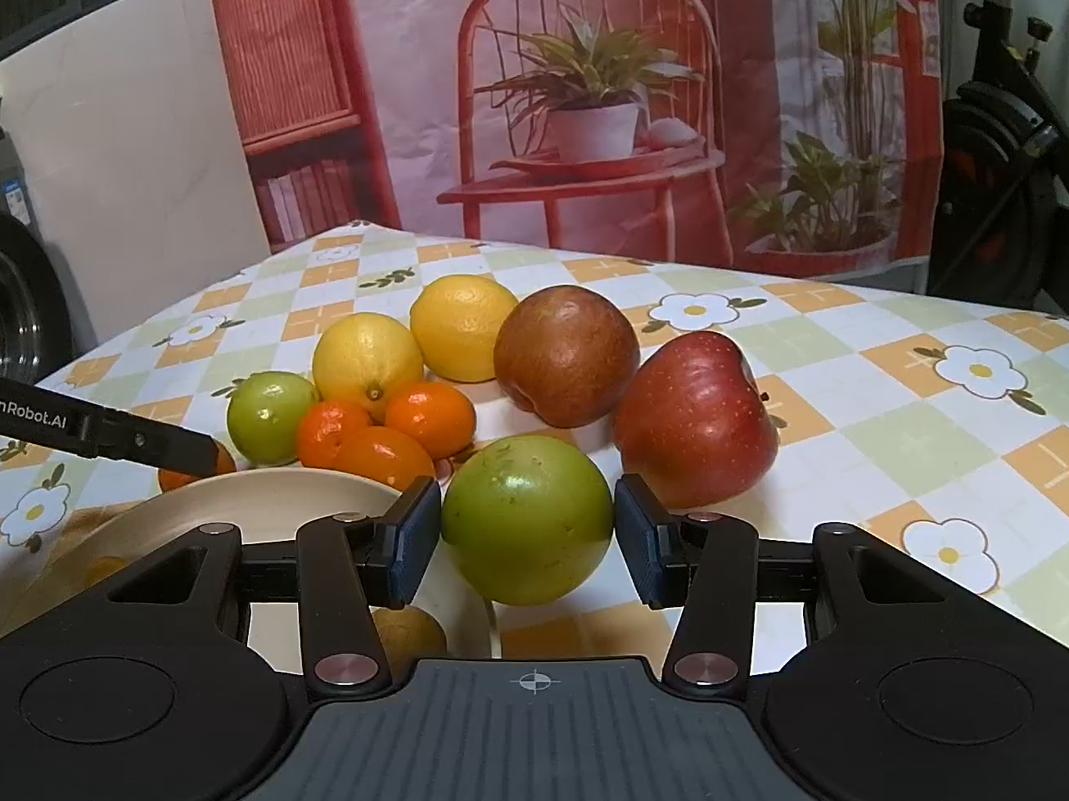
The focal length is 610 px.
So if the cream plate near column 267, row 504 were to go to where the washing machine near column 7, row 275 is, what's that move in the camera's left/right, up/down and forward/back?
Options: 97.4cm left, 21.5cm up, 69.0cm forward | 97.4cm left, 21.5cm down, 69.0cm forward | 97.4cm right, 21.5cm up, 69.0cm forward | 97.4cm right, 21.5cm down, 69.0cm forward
97.4cm left, 21.5cm up, 69.0cm forward
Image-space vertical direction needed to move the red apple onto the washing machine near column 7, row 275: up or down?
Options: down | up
up
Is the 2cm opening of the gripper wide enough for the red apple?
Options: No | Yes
No
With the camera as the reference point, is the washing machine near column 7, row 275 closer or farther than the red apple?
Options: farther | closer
farther
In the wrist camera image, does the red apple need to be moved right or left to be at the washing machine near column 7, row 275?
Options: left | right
left
